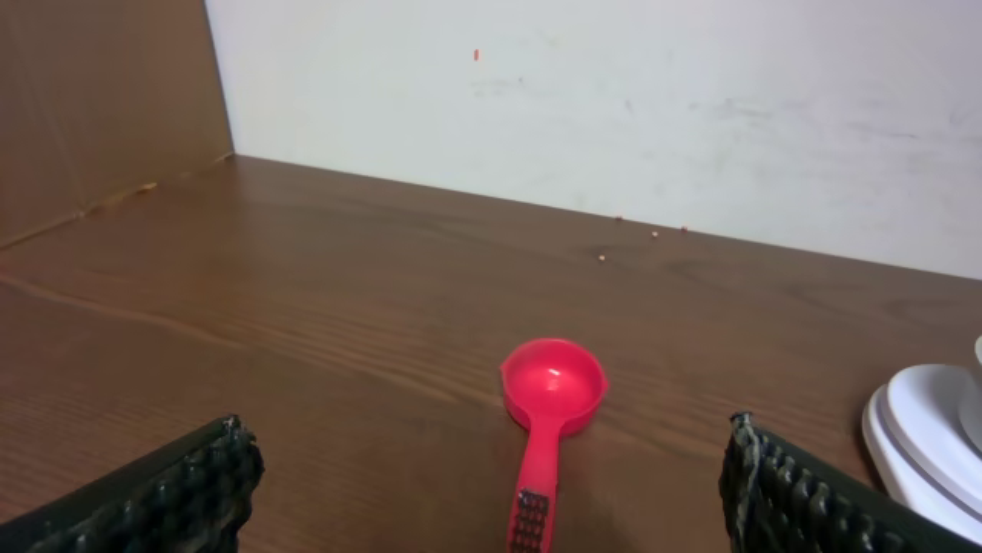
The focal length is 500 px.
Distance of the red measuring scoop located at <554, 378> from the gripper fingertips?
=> 236mm
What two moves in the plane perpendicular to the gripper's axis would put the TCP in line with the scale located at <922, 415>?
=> right by 257mm, down by 132mm
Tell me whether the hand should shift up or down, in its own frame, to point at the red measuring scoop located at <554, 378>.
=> down
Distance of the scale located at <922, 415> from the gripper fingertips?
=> 330mm
